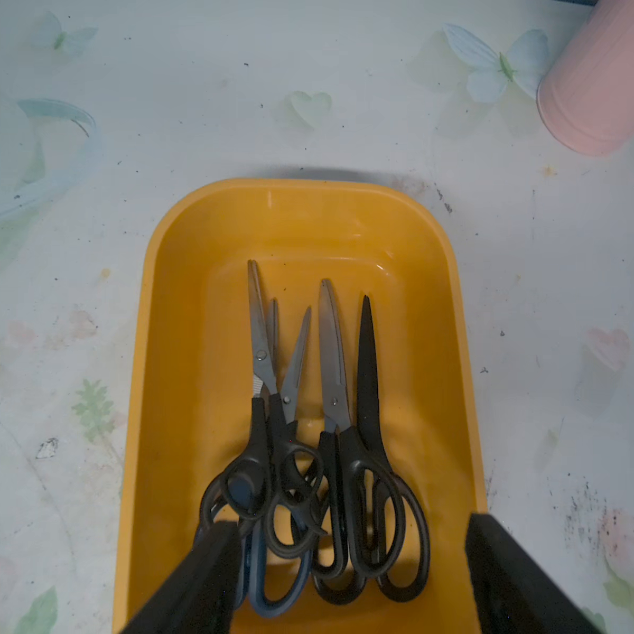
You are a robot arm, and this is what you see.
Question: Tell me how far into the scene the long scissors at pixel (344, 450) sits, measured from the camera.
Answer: 8.4 inches

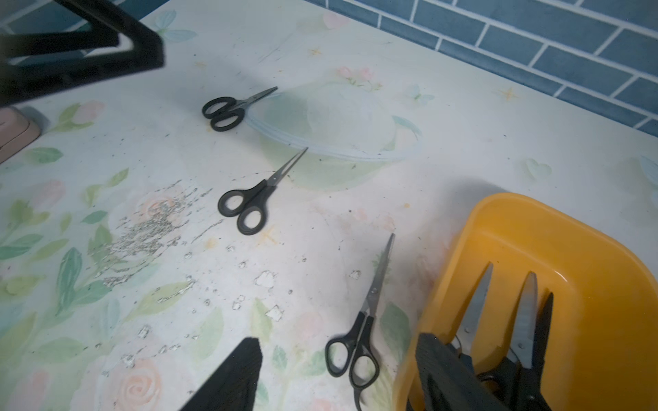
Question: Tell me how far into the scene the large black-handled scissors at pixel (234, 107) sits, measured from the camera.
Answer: 14.0 inches

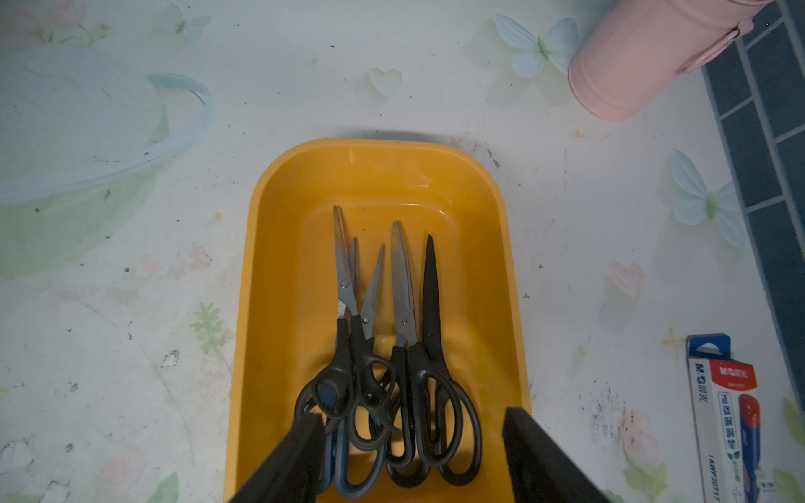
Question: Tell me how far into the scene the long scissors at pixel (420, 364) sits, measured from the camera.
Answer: 8.1 inches

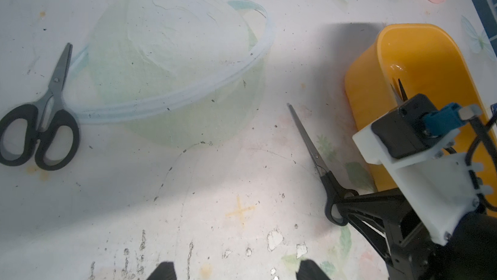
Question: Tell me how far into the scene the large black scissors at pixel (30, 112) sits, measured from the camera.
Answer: 6.9 inches

